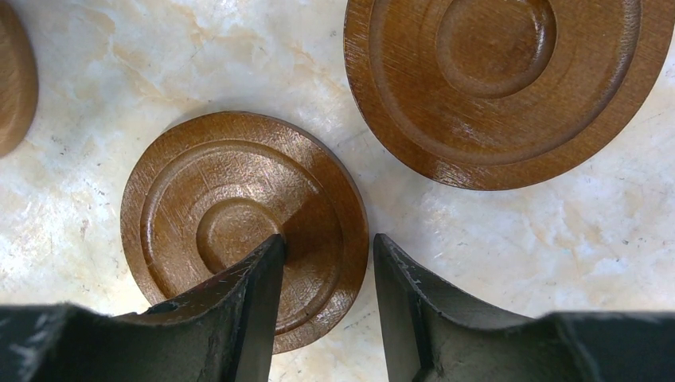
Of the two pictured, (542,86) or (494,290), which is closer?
(542,86)

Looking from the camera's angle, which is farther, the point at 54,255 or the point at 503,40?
the point at 54,255

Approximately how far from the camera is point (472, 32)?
0.12m

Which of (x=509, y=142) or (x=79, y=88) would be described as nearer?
(x=509, y=142)

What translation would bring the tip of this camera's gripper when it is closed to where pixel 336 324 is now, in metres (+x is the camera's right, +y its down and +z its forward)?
(0.003, 0.038, 0.004)

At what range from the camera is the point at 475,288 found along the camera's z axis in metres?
0.15

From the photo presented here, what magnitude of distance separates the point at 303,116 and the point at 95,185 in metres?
0.10

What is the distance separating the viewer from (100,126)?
0.15 metres

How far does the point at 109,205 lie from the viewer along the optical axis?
16.1 cm

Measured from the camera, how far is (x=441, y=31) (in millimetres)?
124

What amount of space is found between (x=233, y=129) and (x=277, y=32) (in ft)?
0.14

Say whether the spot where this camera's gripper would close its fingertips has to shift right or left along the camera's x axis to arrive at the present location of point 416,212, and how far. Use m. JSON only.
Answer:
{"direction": "right", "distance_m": 0.038}

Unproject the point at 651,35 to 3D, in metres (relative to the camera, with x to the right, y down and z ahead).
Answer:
(0.106, -0.053, 0.115)

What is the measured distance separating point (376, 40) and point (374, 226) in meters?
0.07

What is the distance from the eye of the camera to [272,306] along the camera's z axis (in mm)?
119

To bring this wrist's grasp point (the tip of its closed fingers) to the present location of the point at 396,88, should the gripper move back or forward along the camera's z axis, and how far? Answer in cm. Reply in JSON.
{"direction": "back", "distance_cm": 2.1}

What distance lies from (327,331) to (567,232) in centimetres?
11.1

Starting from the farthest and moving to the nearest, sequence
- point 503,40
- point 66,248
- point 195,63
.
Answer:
point 66,248
point 195,63
point 503,40

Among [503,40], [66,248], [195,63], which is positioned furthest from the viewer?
[66,248]

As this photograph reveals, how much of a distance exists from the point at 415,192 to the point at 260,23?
0.305ft

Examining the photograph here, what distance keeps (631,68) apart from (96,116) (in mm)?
212

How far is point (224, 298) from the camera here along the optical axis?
79mm

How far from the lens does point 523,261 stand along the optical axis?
0.15 meters

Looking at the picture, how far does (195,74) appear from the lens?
5.62 inches

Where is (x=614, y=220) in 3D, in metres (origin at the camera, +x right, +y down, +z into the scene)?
(0.113, 0.011, 0.139)

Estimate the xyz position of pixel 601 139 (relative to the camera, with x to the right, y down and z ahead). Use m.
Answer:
(0.096, -0.020, 0.124)

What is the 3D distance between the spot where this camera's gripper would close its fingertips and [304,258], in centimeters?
1.3
